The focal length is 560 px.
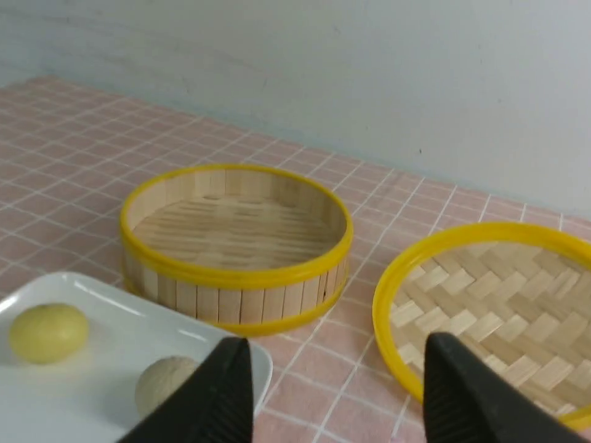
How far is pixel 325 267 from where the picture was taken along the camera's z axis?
487 millimetres

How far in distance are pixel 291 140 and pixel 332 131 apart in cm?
7.6

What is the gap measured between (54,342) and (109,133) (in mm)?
510

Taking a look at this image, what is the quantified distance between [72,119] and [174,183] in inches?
15.34

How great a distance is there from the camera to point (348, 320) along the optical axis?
0.516 metres

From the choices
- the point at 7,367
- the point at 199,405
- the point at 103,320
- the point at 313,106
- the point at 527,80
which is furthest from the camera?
the point at 313,106

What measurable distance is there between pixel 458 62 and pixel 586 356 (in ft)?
1.424

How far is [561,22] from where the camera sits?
0.651 m

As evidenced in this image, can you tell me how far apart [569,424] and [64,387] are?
1.179 ft

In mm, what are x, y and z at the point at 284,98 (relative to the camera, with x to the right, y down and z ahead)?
(-18, -191, 873)

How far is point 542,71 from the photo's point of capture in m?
0.684

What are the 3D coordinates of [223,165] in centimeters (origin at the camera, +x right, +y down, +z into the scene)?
(-8.1, -6.3, 64.0)

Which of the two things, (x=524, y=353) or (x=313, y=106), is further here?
(x=313, y=106)

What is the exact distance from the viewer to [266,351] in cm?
43.1

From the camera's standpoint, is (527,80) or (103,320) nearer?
(103,320)

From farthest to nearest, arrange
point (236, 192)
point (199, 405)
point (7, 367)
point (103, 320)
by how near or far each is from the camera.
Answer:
point (236, 192) > point (103, 320) > point (7, 367) > point (199, 405)

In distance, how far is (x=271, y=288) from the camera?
1.526ft

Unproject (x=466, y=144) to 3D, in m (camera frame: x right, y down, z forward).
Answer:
(0.237, -0.107, 0.770)

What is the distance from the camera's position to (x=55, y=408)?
400mm

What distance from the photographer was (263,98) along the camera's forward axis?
89.1 centimetres

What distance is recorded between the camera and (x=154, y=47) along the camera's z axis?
949 mm

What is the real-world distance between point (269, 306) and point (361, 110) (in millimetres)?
435
